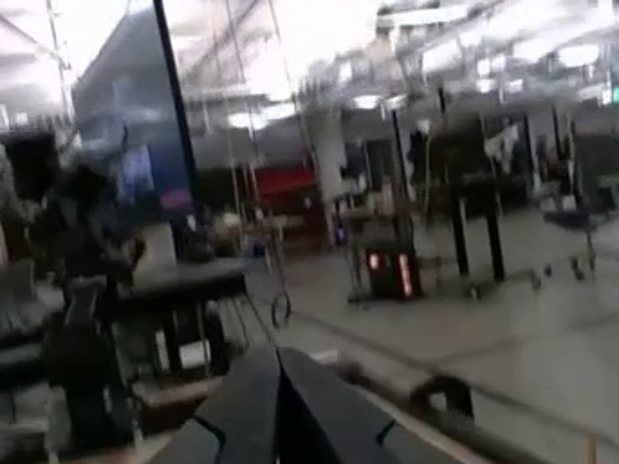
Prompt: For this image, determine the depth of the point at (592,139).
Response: Along the camera's viewing axis, the point at (592,139) is 5.53 m out.

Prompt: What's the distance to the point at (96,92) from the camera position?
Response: The distance between the lens and the point at (96,92) is 1.40 m.

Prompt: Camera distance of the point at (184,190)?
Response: The z-distance from the camera to the point at (184,190) is 1.06 m.

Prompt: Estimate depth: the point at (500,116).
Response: Seen from the camera, the point at (500,116) lies at a depth of 5.50 m.

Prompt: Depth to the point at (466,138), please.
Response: The camera sees the point at (466,138) at a depth of 5.09 m.

